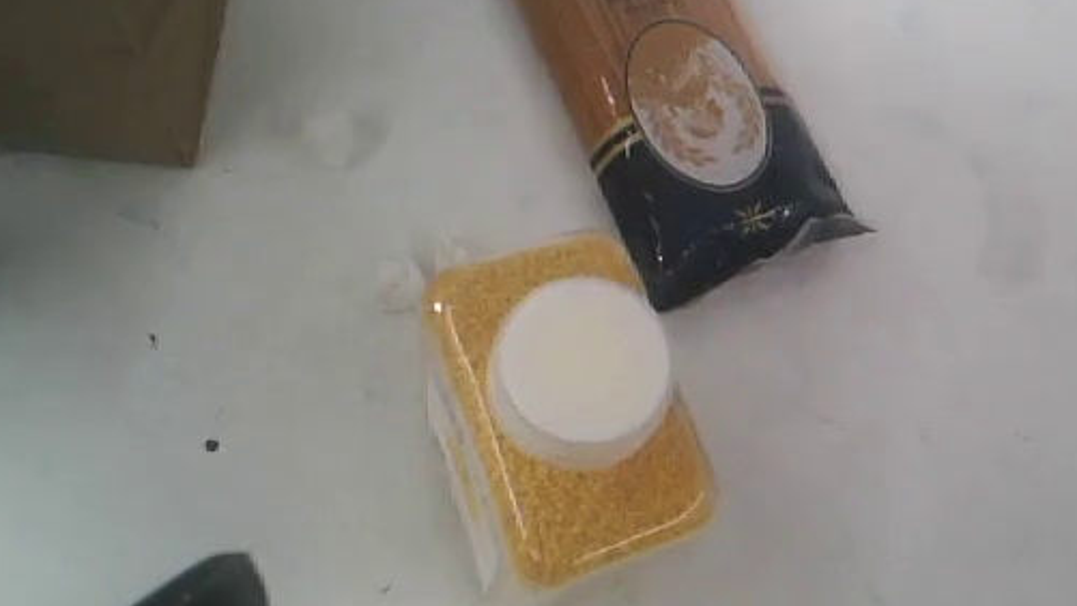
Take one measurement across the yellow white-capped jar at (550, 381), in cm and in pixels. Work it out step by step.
True span ≈ 7.9 cm
Opposite edges: (511, 257), (610, 569)
Apparent span = √((610 - 511)² + (569 - 257)²) = 327 px
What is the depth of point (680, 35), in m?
0.415
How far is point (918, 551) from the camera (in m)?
0.396
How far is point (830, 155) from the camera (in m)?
0.445
